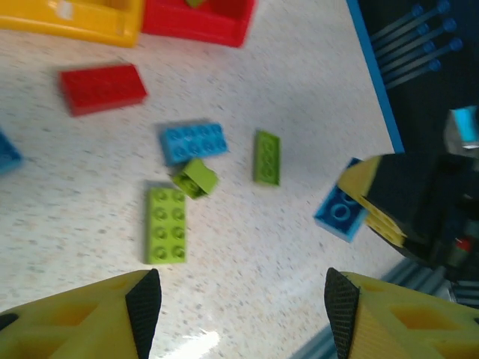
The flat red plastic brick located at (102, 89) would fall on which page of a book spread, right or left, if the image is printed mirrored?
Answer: right
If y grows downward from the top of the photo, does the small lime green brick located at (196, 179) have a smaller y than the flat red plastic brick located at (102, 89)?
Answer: no
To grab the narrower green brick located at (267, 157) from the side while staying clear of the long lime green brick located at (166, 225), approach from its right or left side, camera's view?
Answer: right
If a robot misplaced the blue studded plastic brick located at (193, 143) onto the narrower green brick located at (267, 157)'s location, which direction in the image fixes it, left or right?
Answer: left
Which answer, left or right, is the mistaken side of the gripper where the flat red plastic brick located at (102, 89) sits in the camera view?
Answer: right
